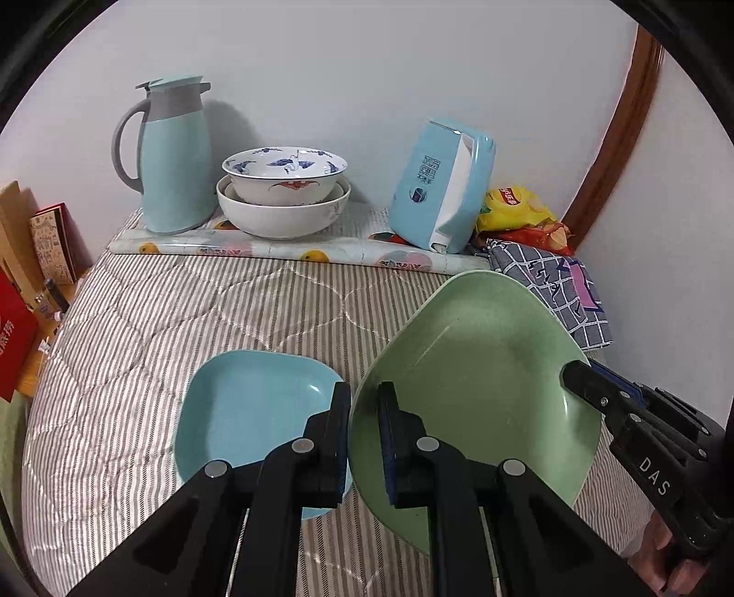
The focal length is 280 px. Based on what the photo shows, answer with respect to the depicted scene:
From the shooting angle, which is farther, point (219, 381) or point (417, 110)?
point (417, 110)

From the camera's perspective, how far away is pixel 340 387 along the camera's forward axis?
0.358 ft

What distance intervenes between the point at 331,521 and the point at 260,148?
534 mm

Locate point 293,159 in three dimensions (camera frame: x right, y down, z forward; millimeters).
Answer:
(-117, -269, 411)

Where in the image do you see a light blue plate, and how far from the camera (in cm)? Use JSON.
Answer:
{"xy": [257, 404], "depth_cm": 23.2}

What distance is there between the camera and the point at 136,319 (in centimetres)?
25.7

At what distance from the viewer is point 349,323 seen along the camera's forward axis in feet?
1.05

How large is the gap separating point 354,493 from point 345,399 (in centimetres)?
15.5

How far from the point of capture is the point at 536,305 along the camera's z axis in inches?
5.67

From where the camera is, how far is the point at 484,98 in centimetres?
36.1

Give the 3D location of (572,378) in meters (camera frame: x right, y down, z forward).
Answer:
(0.128, 0.036, 0.135)

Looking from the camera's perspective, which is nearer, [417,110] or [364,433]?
[364,433]

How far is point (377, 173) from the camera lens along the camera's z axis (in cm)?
47.6

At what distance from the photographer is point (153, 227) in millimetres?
333

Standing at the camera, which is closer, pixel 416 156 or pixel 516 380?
pixel 516 380

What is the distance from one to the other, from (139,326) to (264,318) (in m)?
0.16

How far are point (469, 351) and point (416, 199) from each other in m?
0.30

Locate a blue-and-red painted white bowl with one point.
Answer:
(285,175)

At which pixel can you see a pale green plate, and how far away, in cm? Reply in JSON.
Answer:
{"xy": [482, 377], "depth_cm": 14.9}

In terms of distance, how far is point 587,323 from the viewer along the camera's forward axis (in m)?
0.39
